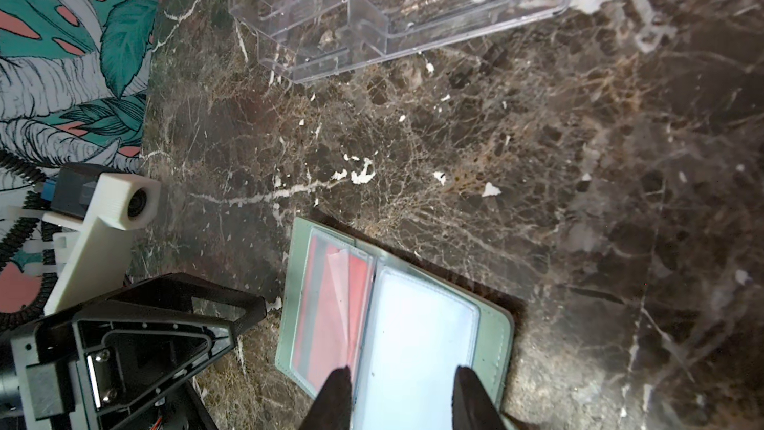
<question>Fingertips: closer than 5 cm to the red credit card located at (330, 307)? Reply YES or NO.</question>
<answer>NO</answer>
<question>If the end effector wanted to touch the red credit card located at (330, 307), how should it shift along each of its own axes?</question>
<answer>3.8 cm left, then 6.5 cm down, then 9.3 cm forward</answer>
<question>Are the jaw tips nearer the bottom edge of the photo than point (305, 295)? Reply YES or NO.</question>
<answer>YES</answer>
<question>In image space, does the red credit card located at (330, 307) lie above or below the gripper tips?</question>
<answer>above</answer>
